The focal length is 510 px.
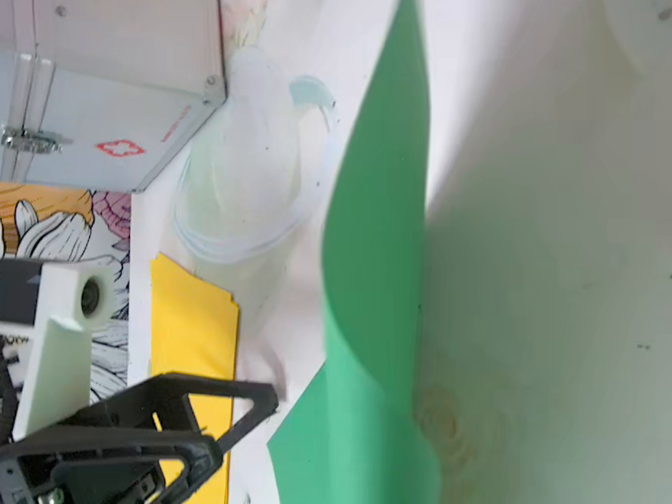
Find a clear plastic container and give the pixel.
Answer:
[240, 184]

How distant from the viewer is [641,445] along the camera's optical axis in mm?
145

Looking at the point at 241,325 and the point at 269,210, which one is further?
the point at 241,325

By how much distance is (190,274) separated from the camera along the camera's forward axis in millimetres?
474

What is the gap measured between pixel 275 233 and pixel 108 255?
1.440ft

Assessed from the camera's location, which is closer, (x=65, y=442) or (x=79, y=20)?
(x=65, y=442)

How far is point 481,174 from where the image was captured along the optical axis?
0.200 metres

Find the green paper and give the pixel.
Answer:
[376, 303]

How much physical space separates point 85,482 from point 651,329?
23.1cm

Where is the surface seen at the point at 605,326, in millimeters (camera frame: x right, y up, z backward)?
(86, -22, -156)

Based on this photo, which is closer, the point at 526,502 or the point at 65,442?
the point at 526,502

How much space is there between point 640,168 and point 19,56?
0.345m

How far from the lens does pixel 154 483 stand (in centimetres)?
24.6

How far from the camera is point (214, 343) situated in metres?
0.426

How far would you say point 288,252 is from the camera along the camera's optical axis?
329 millimetres

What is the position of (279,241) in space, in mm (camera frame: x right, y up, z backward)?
(-36, 5, -341)

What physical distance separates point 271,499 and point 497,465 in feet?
0.675

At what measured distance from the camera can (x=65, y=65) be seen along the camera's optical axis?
34.8 centimetres

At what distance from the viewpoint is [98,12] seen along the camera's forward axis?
36.1 cm
